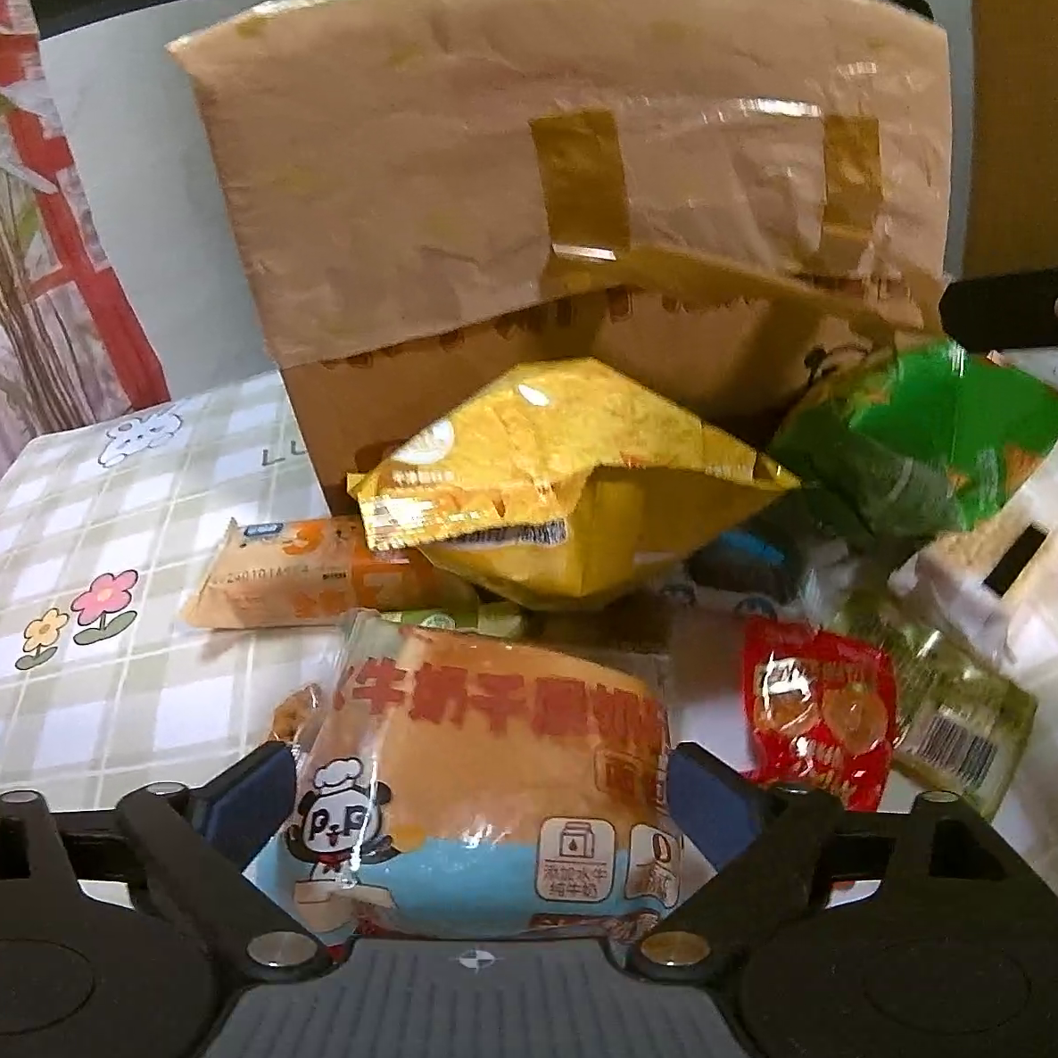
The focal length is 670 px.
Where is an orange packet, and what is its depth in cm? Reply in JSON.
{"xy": [304, 569], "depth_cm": 24.4}
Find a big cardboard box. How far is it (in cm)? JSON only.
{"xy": [379, 162], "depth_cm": 17.7}
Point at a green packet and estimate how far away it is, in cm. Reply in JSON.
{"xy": [963, 723], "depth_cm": 17.4}
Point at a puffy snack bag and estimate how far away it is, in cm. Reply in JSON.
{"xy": [820, 694], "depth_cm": 18.5}
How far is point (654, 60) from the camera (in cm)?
15.6
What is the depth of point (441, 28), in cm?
14.6
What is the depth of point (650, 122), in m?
0.172
